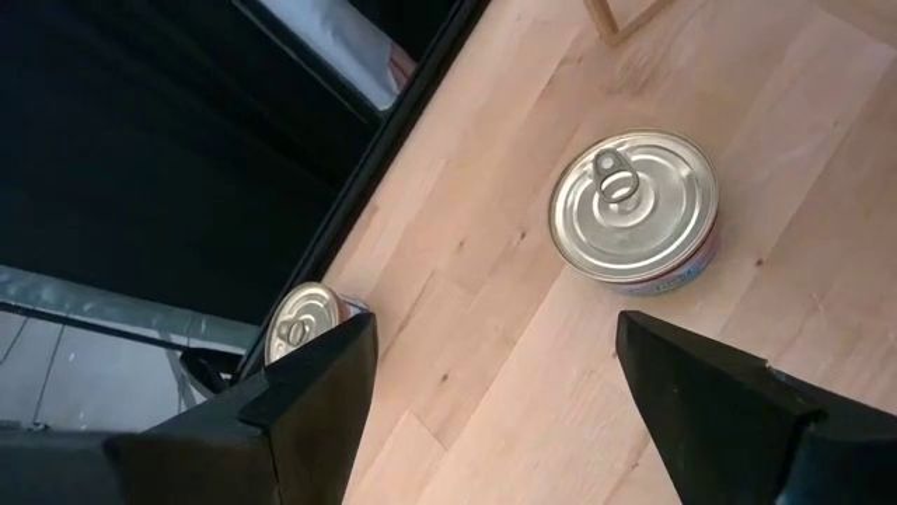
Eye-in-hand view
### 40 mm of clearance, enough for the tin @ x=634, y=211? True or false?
false

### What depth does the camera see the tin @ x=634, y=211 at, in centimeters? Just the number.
23.6

